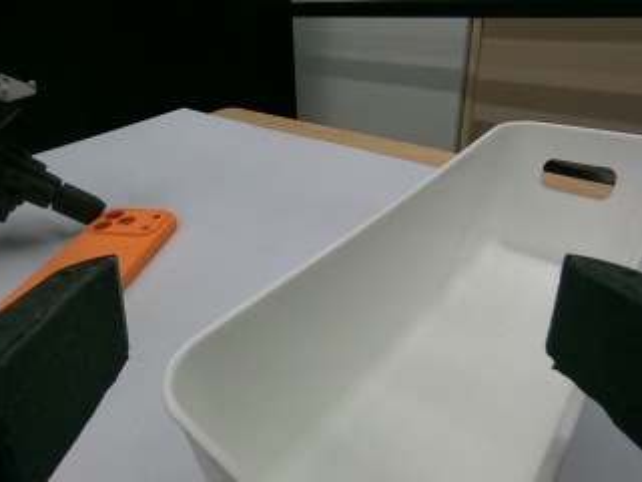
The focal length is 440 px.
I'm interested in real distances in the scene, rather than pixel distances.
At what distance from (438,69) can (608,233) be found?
1323mm

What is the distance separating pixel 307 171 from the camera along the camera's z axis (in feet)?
1.564

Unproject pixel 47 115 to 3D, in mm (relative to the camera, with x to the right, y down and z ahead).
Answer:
(-695, -319, 1062)

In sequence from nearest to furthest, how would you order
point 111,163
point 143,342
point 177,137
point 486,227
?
point 143,342, point 486,227, point 111,163, point 177,137

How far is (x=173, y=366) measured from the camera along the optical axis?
126 millimetres

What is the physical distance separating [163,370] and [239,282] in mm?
88

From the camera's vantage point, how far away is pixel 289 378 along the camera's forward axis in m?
0.180

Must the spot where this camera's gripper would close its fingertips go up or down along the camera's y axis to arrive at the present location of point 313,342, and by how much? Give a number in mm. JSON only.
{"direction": "down", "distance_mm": 37}

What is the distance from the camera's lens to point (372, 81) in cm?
160.6

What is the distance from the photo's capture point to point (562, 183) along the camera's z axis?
16.81 inches

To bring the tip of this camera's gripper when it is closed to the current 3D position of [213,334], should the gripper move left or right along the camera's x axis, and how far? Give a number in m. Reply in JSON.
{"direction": "left", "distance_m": 0.037}

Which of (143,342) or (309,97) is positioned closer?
(143,342)

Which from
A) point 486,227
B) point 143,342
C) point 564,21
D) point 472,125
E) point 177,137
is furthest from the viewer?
point 472,125

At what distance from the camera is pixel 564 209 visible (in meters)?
0.291

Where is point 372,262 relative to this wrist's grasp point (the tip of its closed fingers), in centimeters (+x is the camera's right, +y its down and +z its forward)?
(2.1, 0.3, 9.1)

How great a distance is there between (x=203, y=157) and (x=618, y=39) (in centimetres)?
119.1

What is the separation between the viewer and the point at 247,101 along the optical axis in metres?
1.598

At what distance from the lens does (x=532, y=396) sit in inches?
8.71

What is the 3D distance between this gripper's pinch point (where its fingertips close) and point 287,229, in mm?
264

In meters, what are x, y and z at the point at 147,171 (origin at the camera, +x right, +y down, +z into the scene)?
(-0.208, -0.083, 0.510)

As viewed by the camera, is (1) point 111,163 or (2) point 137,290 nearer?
(2) point 137,290

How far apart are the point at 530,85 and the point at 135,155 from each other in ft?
4.014

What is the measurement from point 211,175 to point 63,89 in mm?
856

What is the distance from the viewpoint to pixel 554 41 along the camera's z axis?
1.253 metres

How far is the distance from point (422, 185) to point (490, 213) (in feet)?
0.372

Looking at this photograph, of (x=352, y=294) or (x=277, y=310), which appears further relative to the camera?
(x=352, y=294)

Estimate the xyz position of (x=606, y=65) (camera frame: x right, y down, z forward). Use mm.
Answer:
(767, -472, 1208)
